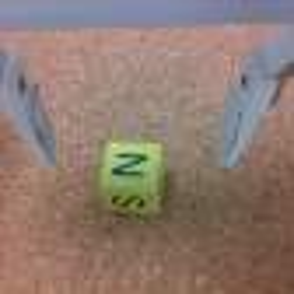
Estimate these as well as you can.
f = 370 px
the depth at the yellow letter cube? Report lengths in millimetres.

220 millimetres

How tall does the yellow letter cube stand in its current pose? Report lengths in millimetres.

34 millimetres

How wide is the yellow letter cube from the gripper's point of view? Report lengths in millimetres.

38 millimetres

